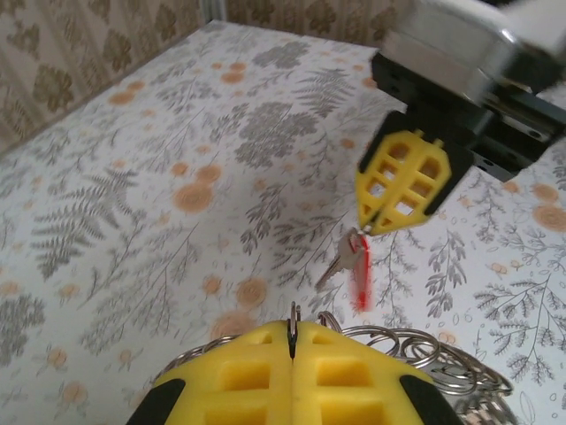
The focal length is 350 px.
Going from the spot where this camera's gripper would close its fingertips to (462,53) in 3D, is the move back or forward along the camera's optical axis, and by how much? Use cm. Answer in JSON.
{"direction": "forward", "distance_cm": 2.1}

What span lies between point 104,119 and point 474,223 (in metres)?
0.51

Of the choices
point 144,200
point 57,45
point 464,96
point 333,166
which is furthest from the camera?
point 57,45

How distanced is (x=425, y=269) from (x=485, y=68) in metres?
0.25

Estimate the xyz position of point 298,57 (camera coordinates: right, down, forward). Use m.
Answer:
(0.023, -0.289, 0.636)

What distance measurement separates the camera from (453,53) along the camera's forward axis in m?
0.12

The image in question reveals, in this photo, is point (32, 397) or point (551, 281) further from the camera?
point (551, 281)

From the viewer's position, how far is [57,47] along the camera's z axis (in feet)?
1.67

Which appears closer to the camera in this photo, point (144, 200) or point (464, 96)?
point (464, 96)

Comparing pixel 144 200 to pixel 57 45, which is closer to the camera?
pixel 144 200

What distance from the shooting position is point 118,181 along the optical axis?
41.7 cm

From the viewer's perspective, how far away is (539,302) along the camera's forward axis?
309mm

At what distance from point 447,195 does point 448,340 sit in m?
0.17

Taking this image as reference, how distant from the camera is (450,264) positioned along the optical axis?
0.34 m

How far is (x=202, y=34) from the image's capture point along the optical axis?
0.71m

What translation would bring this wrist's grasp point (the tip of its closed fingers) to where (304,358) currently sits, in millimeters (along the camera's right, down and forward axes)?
(2, -4, -23)

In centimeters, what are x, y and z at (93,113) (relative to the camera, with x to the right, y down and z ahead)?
(-29.0, -14.9, 51.4)

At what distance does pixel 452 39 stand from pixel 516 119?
80mm

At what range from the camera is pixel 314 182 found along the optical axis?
41.4 cm

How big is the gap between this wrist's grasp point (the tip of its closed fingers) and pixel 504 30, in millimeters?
115

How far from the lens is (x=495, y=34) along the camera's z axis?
0.356ft

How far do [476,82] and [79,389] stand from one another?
1.057ft

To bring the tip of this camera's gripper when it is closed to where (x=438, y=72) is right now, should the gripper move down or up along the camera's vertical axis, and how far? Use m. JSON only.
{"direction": "up", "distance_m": 0.084}

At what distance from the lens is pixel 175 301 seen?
0.31 metres

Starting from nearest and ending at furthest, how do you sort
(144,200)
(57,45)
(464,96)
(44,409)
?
(464,96)
(44,409)
(144,200)
(57,45)

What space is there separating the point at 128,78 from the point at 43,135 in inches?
7.00

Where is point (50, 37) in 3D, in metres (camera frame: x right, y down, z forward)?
(-0.344, -0.256, 0.498)
